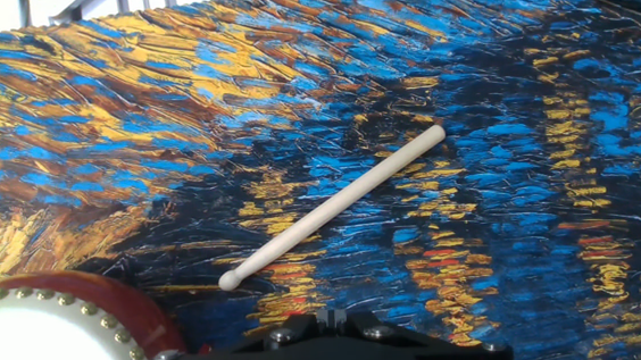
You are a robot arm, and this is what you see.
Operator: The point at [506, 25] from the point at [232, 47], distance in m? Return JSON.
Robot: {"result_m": 0.246}
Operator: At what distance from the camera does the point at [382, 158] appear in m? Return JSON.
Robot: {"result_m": 0.438}
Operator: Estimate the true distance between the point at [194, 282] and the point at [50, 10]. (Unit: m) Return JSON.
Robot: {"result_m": 0.251}
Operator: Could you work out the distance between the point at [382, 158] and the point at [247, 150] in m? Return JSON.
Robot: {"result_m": 0.115}
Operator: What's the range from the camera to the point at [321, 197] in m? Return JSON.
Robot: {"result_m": 0.430}
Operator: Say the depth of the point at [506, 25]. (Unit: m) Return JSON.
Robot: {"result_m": 0.460}
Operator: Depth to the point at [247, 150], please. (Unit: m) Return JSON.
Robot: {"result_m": 0.431}
